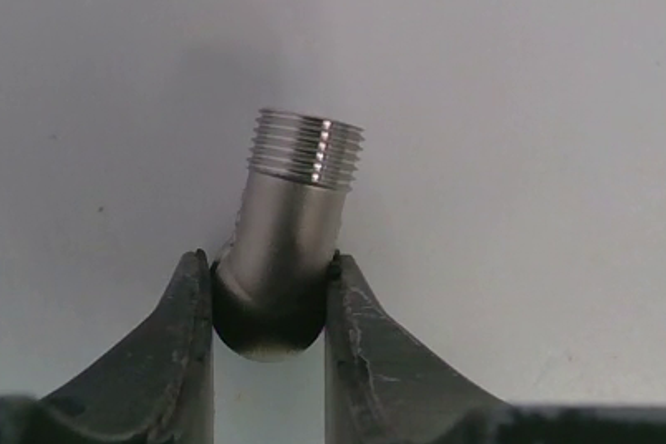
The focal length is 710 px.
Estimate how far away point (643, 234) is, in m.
0.15
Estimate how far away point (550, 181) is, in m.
0.15
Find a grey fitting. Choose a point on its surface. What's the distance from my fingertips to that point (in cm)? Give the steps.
Where the fingertips would meet: pixel (276, 273), depth ≈ 14.9 cm
Grey fitting: pixel (277, 255), depth ≈ 12.6 cm
Forward = object depth - fingertip depth = 12.6 - 14.9 = -2.3 cm
Right of the fingertips ≈ 0.0 cm
Down from the fingertips ≈ -0.6 cm
Distance = sqrt(forward^2 + right^2 + down^2) = sqrt((-2.3)^2 + 0.0^2 + (-0.6)^2) = 2.4 cm
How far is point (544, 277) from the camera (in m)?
0.15
